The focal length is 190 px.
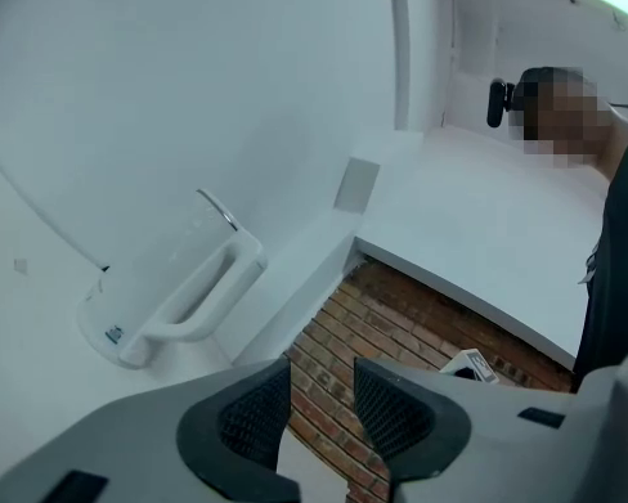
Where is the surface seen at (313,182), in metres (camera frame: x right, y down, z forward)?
(-0.003, -0.245, 0.669)

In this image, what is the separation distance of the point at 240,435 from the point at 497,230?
101.1 centimetres

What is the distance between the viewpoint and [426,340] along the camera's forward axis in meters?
0.591

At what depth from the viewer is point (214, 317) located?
18.5 cm

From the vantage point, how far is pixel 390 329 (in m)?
0.646

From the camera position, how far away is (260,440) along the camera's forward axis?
2.99 inches

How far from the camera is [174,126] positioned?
0.969 ft

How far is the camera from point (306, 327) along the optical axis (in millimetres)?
716

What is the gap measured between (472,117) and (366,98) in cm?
134.2

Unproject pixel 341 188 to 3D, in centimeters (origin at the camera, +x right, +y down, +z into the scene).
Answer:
(11.5, -26.8, 80.2)

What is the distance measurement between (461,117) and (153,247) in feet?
7.130

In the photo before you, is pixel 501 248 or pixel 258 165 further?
pixel 501 248

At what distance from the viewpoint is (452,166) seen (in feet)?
3.147

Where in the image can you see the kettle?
(174, 287)

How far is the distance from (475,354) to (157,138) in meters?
0.631

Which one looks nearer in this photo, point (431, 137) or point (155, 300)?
point (155, 300)

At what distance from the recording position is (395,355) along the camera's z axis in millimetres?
585

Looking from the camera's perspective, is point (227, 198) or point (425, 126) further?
point (425, 126)
